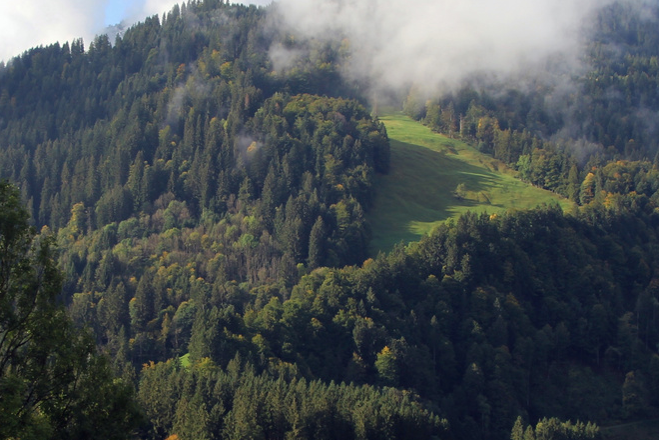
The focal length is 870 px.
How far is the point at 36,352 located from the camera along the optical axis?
2866 centimetres

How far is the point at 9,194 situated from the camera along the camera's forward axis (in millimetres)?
29032

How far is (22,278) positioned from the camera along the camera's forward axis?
28.4 metres

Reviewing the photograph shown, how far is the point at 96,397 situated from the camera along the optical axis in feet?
94.9
